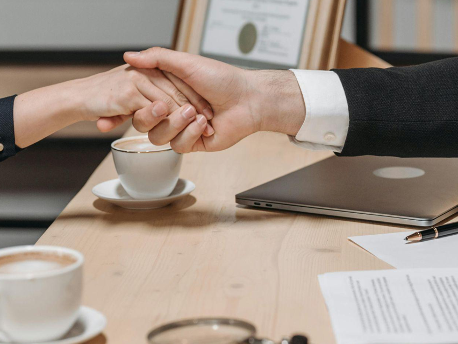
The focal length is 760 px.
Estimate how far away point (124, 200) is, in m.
1.042
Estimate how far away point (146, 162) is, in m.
1.018
